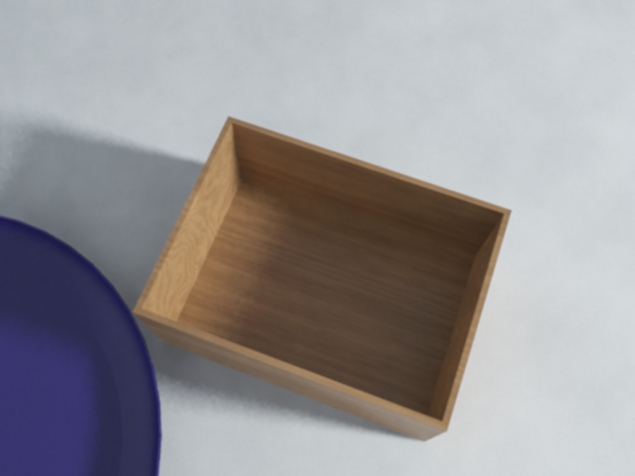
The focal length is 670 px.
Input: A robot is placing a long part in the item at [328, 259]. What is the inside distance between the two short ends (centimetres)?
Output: 13.0
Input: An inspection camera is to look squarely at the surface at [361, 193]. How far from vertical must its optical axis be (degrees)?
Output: 90
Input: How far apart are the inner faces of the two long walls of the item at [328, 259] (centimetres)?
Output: 9.4
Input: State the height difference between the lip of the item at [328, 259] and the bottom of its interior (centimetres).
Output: 5.5
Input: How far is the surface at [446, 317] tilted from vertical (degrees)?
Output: 90
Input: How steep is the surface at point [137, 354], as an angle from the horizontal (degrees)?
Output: 37
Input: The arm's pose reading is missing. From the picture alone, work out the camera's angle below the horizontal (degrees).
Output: 69
